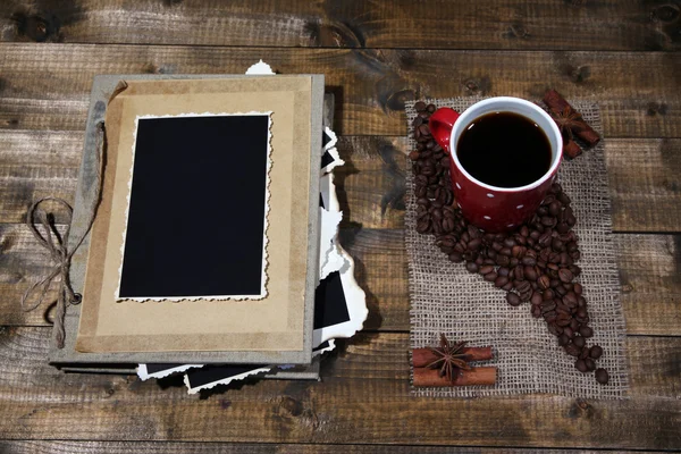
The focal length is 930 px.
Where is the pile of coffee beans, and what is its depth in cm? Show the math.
Location: (511, 252)
Edge pixels: (413, 120), (606, 381)
Apparent span = √((606 − 413)² + (381 − 120)²) = 325 px
Physical span ≈ 26.3 cm
Distance = focal length × physical span / apparent span = 930 × 26.3 / 325 = 75.3 cm
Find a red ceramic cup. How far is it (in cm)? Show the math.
Location: (481, 193)
Edge pixels: (478, 102), (512, 228)
Apparent span = √((512 − 478)² + (228 − 102)²) = 131 px
Physical span ≈ 9.8 cm
Distance = focal length × physical span / apparent span = 930 × 9.8 / 131 = 69.6 cm
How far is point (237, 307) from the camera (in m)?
0.707
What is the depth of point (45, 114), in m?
0.830
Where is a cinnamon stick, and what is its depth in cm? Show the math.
Location: (460, 379)
Edge pixels: (414, 378), (495, 376)
Apparent span = √((495 − 414)² + (378 − 376)²) = 81 px
Physical span ≈ 6.5 cm
Distance = focal length × physical span / apparent span = 930 × 6.5 / 81 = 74.6 cm
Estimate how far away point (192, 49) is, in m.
0.847
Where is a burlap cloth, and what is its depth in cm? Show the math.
Location: (516, 325)
Edge pixels: (503, 395), (573, 102)
Apparent span = √((573 − 503)² + (395 − 102)²) = 301 px
Physical span ≈ 24.6 cm
Distance = focal length × physical span / apparent span = 930 × 24.6 / 301 = 76.0 cm
